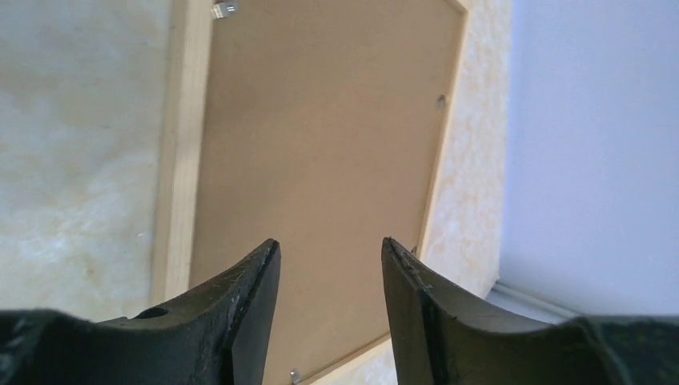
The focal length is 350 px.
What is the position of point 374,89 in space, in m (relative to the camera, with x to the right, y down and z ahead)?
(0.034, -0.104, 0.342)

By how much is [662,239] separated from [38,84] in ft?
2.684

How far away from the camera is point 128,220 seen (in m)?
0.204

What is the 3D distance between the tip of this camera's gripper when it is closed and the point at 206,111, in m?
0.135

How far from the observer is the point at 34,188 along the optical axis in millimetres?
169

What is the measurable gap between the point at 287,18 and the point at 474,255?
569 millimetres

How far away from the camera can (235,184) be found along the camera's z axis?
0.252m

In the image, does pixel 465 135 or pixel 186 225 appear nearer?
pixel 186 225

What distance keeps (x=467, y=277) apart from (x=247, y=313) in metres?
0.649

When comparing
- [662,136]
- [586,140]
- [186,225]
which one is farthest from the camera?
[586,140]

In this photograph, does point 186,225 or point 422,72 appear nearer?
point 186,225

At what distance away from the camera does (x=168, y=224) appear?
8.75 inches

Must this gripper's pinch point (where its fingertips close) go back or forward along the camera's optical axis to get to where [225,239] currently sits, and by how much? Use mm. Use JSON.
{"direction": "forward", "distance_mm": 107}

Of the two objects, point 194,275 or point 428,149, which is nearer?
point 194,275

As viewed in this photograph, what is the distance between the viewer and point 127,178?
199 mm

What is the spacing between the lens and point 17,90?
157 millimetres

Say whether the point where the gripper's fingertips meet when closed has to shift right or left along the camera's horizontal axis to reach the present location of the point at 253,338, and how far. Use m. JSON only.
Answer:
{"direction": "left", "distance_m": 0.020}

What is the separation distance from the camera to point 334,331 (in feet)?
1.253

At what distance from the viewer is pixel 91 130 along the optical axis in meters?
0.181

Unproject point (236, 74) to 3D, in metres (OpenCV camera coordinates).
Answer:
(-0.070, -0.082, 0.234)

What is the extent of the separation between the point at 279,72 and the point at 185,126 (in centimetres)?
8.2

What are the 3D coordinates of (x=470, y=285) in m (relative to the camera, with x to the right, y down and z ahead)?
(0.259, 0.179, 0.686)

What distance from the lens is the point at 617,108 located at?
537 mm

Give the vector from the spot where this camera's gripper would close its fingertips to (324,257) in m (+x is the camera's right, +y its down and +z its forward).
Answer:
(-0.011, 0.041, 0.193)

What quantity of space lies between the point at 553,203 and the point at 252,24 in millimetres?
668

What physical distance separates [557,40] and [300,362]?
1.975 feet

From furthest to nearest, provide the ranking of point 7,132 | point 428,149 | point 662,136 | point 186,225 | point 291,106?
point 662,136, point 428,149, point 291,106, point 186,225, point 7,132
